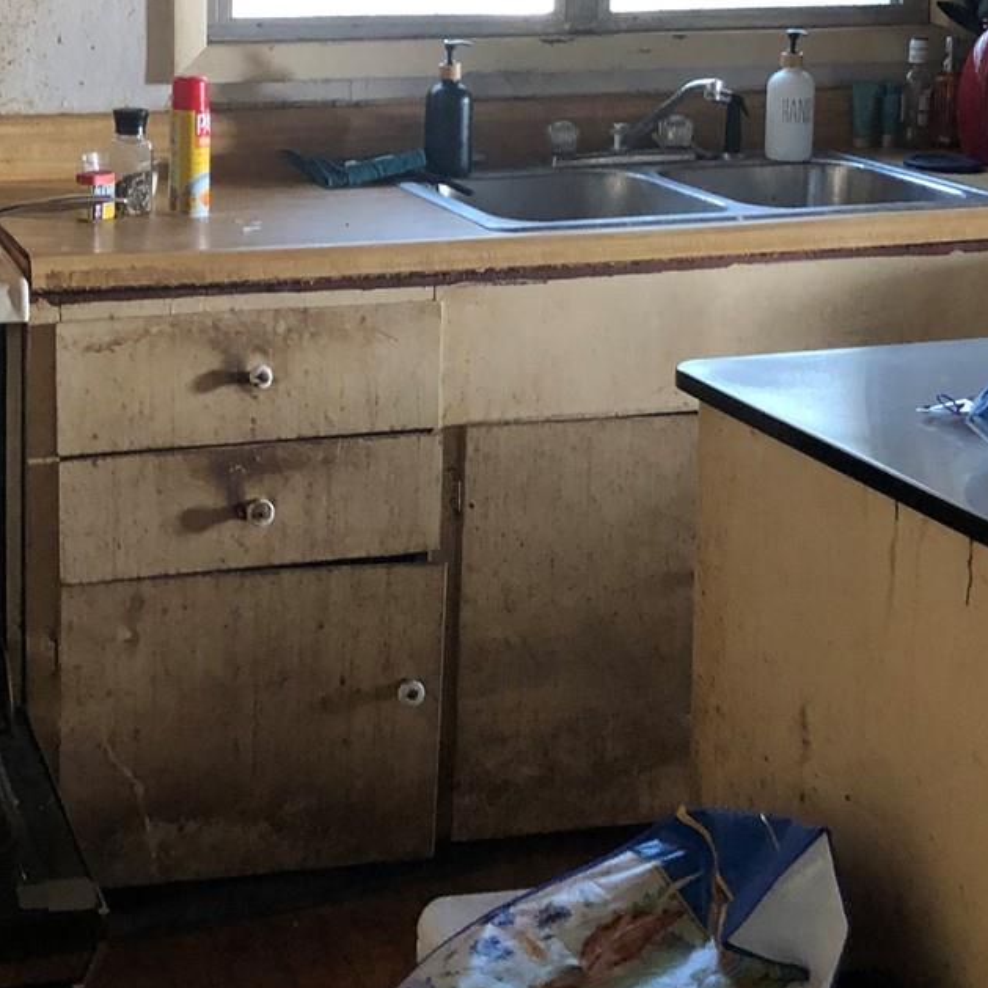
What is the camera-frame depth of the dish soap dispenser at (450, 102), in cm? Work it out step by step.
Edge pixels: (447, 40), (447, 182)
Physical size parallel to the image plane ≈ 22.6 cm
Size in pixels = 182 - 40 = 142 px
Focal length ≈ 2030 px
Distance from the camera = focal length × physical size / size in pixels = 2030 × 22.6 / 142 = 323.1 cm
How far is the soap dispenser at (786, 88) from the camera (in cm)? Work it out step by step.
Edge pixels: (792, 29), (788, 163)
Physical size parallel to the image plane ≈ 21.8 cm
Size in pixels = √((792 - 788)² + (163 - 29)²) = 134 px
Distance from the camera = focal length × physical size / size in pixels = 2030 × 21.8 / 134 = 330.3 cm
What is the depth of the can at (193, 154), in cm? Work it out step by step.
Edge pixels: (191, 73), (191, 217)
Physical size parallel to the image plane ≈ 20.3 cm
Size in pixels = 217 - 73 = 144 px
Distance from the camera = focal length × physical size / size in pixels = 2030 × 20.3 / 144 = 286.2 cm
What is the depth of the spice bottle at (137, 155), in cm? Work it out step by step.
Edge pixels: (123, 106), (143, 214)
Physical size parallel to the image plane ≈ 15.6 cm
Size in pixels = √((143 - 123)² + (214 - 106)²) = 110 px
Distance from the camera = focal length × physical size / size in pixels = 2030 × 15.6 / 110 = 287.9 cm
